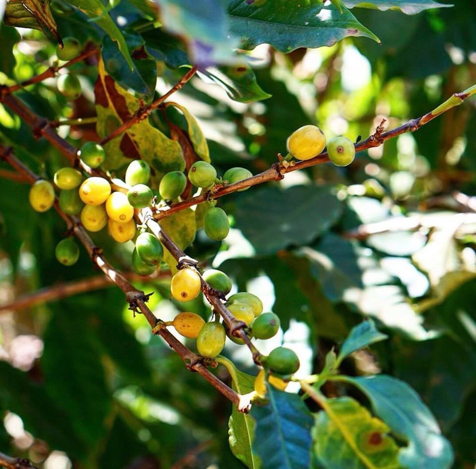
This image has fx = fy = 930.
From where this photo was taken, how far away is the yellow coffee cherry at column 306, row 142? In camera coordinates, the yellow coffee cherry at column 306, row 142 has a depth of 35.4 centimetres.
how far is the green coffee cherry at column 216, row 224 from the yellow coffee cherry at column 306, row 142 in real life Straight-line distance, the yellow coffee cherry at column 306, row 142 to the green coffee cherry at column 216, row 224: 4.7 centimetres.
please estimate depth for the green coffee cherry at column 216, row 224 Looking through the camera, the green coffee cherry at column 216, row 224 is about 36.2 centimetres away.
How much jaw opening does the green coffee cherry at column 216, row 224 require? A gripper closing on the green coffee cherry at column 216, row 224 needs an opening of about 1.3 centimetres.
What's the actual width across the thin branch at column 149, row 107? The true width of the thin branch at column 149, row 107 is 0.3 centimetres.
